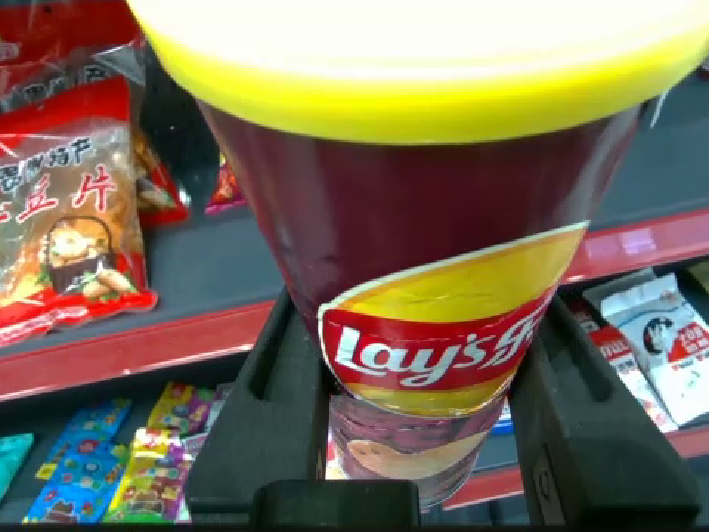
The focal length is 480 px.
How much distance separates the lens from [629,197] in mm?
397

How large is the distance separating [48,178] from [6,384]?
19.1cm

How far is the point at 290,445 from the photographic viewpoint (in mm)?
72

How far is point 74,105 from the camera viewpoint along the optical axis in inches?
19.79

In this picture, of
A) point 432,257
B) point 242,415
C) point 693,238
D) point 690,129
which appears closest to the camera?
point 432,257

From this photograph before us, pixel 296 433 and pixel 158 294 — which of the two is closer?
pixel 296 433

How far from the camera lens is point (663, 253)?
0.380 metres

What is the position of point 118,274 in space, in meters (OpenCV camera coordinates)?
(-0.202, 0.007, 0.424)

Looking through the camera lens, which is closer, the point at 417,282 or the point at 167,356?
the point at 417,282

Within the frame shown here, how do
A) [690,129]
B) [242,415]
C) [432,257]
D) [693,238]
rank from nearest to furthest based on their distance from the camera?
[432,257] < [242,415] < [693,238] < [690,129]

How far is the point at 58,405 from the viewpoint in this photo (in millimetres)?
900

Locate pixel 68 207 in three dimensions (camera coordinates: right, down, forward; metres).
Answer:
(-0.258, -0.053, 0.448)

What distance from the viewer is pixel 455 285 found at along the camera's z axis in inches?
2.37

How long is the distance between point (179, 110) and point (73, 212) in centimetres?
21.1

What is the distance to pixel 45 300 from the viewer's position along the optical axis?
0.427m

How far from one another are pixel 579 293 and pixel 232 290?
0.643 metres

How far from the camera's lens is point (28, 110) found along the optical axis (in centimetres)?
51.1

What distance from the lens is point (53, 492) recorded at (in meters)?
0.753

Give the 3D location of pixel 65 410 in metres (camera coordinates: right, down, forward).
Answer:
(-0.522, 0.262, 0.890)

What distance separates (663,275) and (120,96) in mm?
857

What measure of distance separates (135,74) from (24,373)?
0.327m

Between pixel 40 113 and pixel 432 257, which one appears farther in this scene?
pixel 40 113
